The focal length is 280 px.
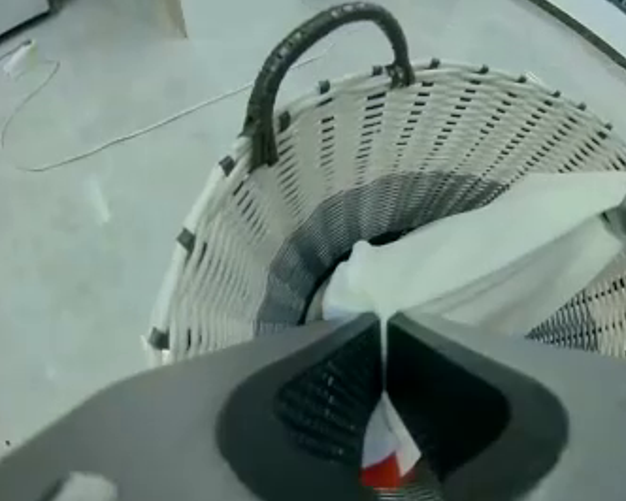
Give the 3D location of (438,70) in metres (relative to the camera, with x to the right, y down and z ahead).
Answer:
(0.091, -0.133, 0.169)

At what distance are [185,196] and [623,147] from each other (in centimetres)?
70.0

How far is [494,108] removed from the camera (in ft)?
0.664

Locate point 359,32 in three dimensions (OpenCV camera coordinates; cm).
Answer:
(14.0, -78.9, 82.9)

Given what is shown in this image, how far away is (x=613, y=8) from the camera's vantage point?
0.936 meters

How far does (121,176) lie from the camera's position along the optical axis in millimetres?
579

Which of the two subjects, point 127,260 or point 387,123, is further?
point 127,260

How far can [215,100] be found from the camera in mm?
667

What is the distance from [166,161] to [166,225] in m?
0.157

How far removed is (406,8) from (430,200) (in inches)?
49.59

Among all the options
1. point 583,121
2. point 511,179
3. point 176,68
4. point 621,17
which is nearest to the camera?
point 583,121

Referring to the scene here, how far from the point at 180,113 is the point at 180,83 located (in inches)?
4.98

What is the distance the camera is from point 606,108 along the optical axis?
0.829 meters

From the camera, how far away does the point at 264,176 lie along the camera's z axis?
16.8cm

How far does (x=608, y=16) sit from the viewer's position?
945 mm

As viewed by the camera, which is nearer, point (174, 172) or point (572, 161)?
point (572, 161)

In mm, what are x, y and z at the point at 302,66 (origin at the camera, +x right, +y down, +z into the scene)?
(-51, -536, 732)

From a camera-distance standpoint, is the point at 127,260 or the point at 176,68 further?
the point at 176,68

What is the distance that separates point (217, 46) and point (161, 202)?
570mm

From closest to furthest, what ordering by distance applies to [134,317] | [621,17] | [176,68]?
[134,317] → [176,68] → [621,17]

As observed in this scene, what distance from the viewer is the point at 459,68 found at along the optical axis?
0.168 meters

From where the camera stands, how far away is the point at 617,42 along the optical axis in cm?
102.0

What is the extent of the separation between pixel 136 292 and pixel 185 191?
8.53 inches
